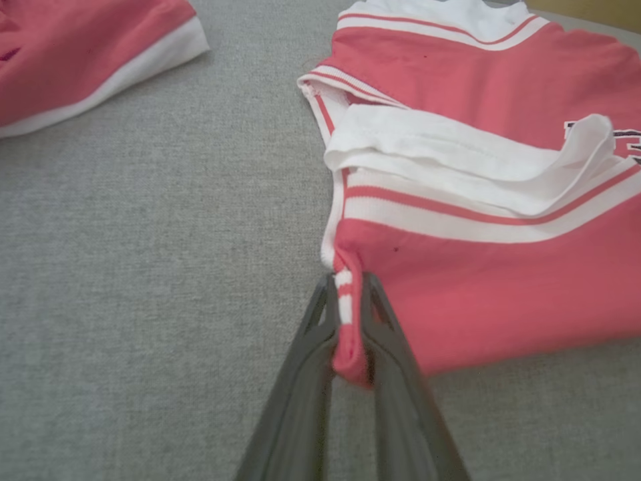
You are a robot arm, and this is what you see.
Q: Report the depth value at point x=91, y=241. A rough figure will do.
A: 128 mm.
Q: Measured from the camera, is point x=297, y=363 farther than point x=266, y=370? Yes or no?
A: No.
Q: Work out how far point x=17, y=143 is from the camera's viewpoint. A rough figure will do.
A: 150 mm.
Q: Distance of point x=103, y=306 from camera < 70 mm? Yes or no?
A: No.
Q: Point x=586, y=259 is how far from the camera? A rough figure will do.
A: 127 mm.
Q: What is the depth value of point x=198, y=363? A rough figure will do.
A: 110 mm.
